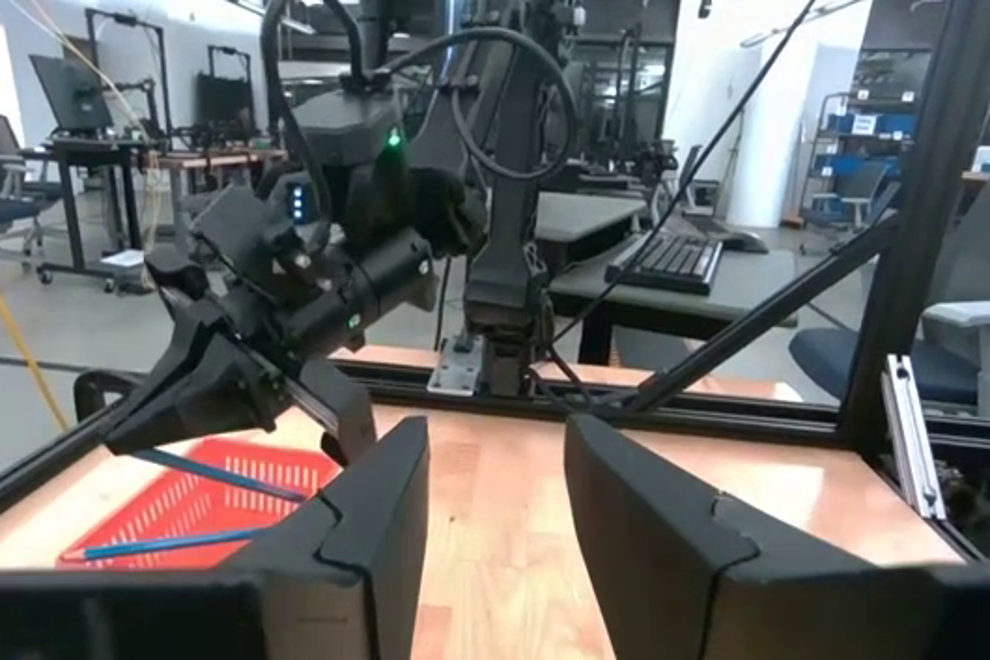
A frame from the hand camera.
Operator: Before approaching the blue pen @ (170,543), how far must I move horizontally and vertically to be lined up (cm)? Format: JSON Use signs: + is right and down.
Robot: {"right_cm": -18.5, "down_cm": 19.3}
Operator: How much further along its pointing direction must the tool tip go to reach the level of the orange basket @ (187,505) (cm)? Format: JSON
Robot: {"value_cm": 27.6}
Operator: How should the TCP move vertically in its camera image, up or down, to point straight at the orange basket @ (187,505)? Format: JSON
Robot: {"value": "down"}
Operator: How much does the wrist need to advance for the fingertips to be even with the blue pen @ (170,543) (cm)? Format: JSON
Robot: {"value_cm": 21.5}
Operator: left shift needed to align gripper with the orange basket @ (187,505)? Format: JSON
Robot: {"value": true}
